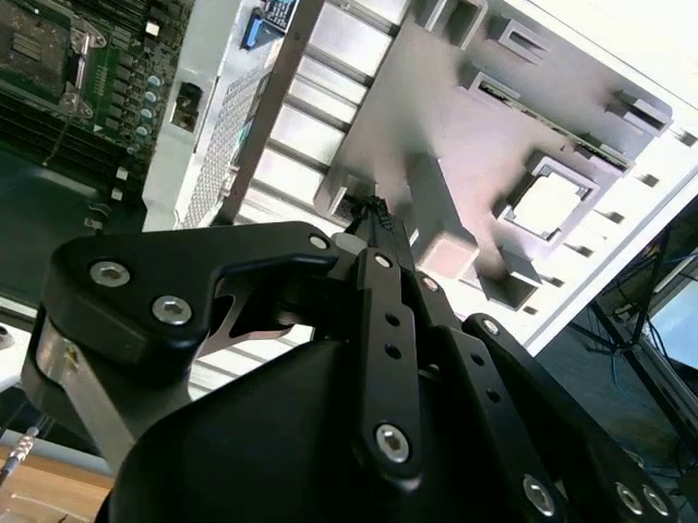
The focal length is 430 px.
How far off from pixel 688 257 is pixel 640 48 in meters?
1.008

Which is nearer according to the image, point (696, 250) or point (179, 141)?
point (179, 141)

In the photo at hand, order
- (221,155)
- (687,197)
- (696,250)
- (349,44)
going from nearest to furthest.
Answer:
(221,155)
(349,44)
(687,197)
(696,250)

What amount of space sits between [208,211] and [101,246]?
0.804 ft

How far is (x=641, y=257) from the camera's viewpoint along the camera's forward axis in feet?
4.263

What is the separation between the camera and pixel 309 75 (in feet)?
1.089

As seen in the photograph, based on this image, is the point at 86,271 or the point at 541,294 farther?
the point at 541,294

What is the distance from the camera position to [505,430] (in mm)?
78

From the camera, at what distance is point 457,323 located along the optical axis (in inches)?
4.62

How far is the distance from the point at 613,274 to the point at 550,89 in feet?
0.652

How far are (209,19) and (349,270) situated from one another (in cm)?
11.5

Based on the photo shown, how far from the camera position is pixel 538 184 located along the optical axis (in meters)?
0.348

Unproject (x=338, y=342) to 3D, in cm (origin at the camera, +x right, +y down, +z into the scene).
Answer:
(-0.2, 1.8, 9.3)

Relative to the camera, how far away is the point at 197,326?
0.247 feet

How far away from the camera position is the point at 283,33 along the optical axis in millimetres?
290

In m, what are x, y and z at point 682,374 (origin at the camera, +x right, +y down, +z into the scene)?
(1.189, 0.413, 1.517)

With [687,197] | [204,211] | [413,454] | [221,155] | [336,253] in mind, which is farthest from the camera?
[687,197]

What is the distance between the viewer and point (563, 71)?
317mm

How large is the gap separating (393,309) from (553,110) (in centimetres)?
30.2

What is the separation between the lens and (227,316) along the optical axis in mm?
99

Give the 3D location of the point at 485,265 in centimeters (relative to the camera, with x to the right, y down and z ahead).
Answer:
(13.1, 0.7, 40.8)

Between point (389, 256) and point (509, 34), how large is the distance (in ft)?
0.778

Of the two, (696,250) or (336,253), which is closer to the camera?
(336,253)
